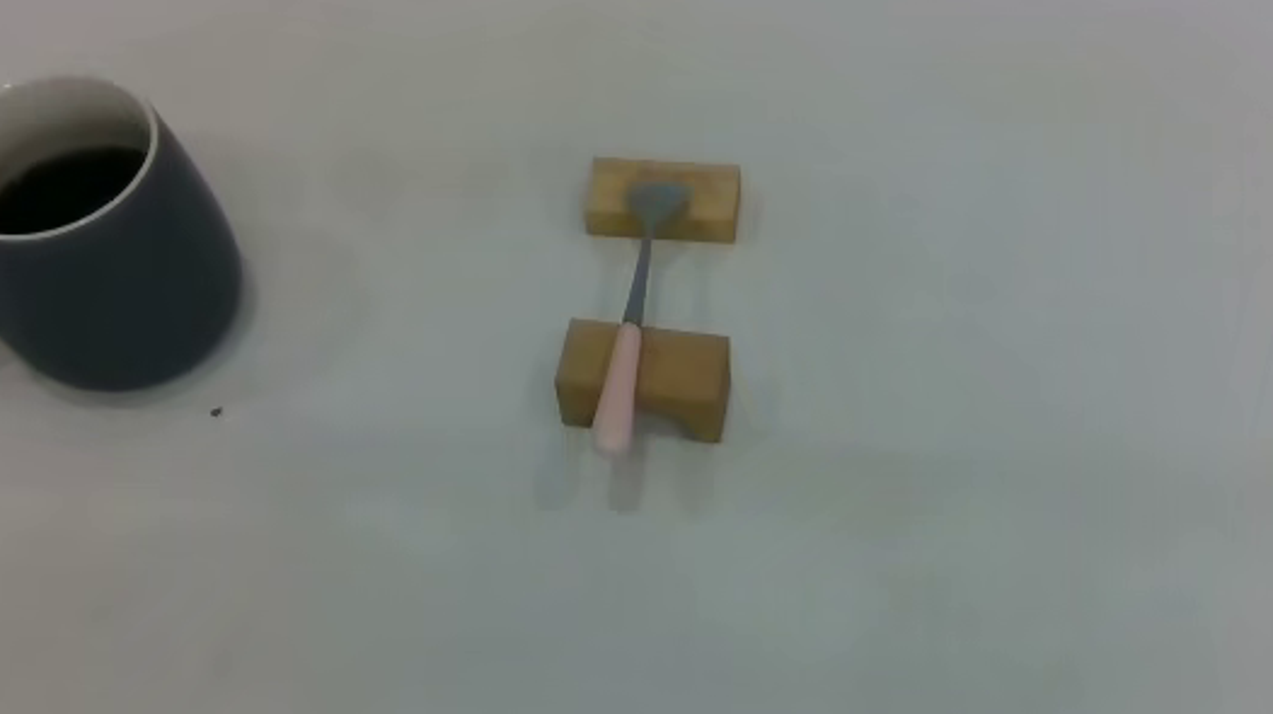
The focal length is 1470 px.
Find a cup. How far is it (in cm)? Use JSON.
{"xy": [100, 248], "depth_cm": 49.9}
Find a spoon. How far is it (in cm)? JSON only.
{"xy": [625, 332], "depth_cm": 53.2}
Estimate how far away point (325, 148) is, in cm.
61.7
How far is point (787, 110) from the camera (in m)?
0.630
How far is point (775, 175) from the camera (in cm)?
61.2
